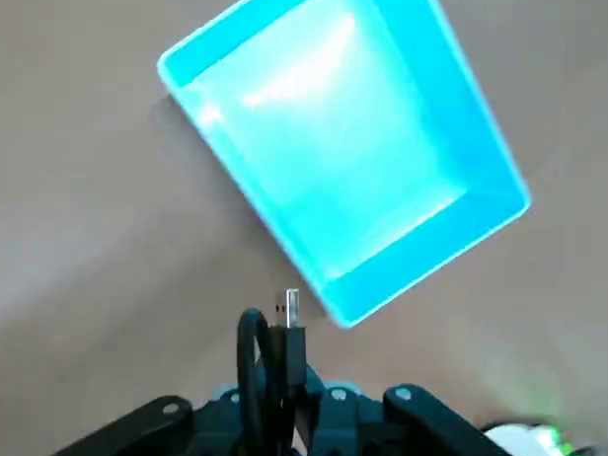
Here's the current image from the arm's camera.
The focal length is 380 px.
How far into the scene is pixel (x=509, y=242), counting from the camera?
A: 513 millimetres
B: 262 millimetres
A
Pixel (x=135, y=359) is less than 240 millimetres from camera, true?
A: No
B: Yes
A
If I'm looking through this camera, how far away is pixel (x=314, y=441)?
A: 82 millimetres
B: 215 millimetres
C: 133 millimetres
A
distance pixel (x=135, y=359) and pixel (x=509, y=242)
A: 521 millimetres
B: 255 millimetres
A
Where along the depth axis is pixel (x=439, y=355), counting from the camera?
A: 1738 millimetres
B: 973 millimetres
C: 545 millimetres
C
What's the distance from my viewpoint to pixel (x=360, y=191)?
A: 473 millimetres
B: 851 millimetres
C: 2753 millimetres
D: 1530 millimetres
A
